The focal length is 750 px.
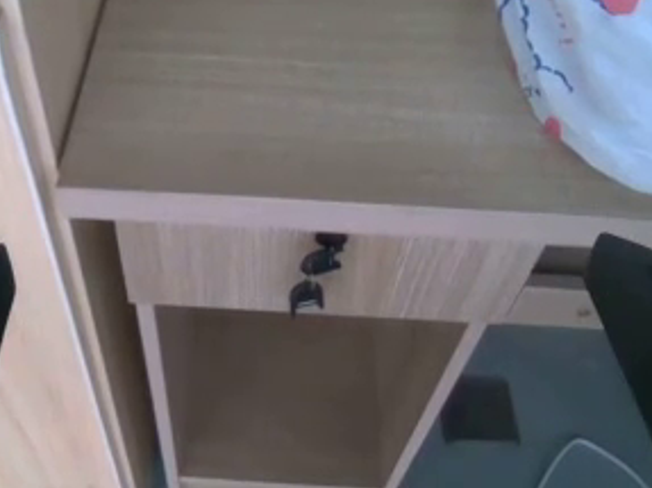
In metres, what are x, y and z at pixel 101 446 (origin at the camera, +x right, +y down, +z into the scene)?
(-0.238, 0.215, 0.754)

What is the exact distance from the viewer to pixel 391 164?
1.620ft

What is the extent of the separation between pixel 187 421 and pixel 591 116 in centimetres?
66.0

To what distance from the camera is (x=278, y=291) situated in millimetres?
556

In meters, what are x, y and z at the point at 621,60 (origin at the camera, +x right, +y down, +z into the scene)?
(0.166, -0.104, 0.464)

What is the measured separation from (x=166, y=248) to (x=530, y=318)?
0.942 ft

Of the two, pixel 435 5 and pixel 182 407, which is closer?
pixel 435 5

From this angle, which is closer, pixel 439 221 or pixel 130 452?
pixel 439 221

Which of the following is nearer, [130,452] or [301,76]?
[301,76]

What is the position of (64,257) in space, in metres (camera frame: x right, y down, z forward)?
(-0.186, 0.010, 0.513)

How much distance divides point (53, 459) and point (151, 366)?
20.6 centimetres

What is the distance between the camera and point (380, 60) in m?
0.558

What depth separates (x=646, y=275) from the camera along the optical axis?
0.122m

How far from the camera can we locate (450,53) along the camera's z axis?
57.1 centimetres

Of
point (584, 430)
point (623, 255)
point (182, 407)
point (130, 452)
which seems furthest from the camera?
point (584, 430)

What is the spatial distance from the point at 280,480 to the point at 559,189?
597 mm

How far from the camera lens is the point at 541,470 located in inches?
45.11

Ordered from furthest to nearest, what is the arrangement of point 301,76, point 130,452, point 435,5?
point 130,452
point 435,5
point 301,76

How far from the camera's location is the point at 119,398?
727 mm

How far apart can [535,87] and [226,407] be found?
24.72 inches

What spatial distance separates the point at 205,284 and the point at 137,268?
0.052 meters

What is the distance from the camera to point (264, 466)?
951 mm

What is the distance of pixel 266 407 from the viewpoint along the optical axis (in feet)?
3.278
